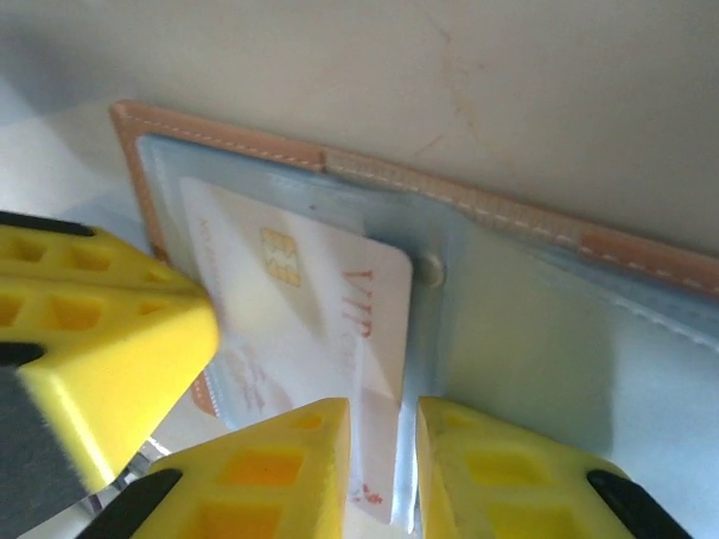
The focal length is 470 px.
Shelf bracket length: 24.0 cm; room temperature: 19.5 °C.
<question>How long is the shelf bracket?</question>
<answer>The shelf bracket is 24.0 cm long.</answer>
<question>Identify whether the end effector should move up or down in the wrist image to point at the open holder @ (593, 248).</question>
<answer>up</answer>
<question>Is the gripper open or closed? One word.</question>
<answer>Open</answer>
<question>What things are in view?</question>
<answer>A card, a clear-pocketed holder, yellow gripper fingers</answer>
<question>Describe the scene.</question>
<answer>A pale card with a gold chip and red lettering sits in a clear pocket of an open holder with stitched brown edging. The holder lies on a light, slightly marked surface. Yellow gripper fingers with black parts reach in from the left and bottom of the view.</answer>
